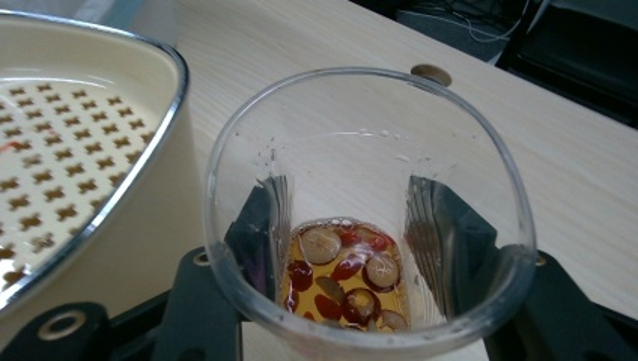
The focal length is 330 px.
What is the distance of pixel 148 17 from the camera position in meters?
0.307

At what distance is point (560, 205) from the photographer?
0.927 ft

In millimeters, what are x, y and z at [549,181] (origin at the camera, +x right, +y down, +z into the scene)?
(214, 1, 300)

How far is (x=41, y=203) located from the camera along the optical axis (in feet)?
0.403

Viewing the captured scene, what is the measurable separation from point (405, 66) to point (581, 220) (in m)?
0.241

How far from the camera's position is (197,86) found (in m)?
0.336

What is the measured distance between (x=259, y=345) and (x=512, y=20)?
2.256 metres

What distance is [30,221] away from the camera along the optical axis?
0.390 ft

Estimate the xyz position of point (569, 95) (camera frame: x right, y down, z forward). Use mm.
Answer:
(689, -233, 891)

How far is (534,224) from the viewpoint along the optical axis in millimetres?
266

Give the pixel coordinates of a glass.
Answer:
[369, 226]

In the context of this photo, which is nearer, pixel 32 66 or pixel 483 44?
pixel 32 66

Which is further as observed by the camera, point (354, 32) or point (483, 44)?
point (483, 44)

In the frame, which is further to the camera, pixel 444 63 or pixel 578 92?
pixel 578 92

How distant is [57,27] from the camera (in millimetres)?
156

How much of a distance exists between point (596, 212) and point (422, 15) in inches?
74.80

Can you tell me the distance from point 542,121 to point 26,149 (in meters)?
0.432

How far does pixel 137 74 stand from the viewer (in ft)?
0.530
